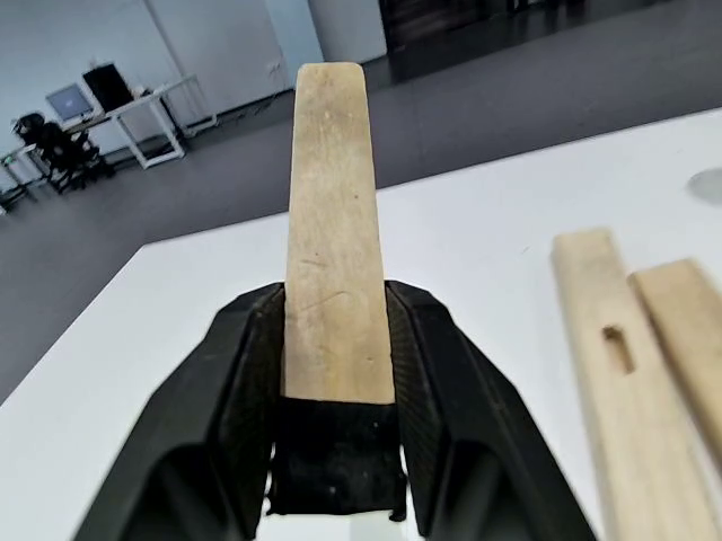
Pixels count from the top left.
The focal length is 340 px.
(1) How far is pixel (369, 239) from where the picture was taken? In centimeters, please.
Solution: Somewhere near 10.4 centimeters.
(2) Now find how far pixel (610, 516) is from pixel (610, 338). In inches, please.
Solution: I get 3.7 inches.
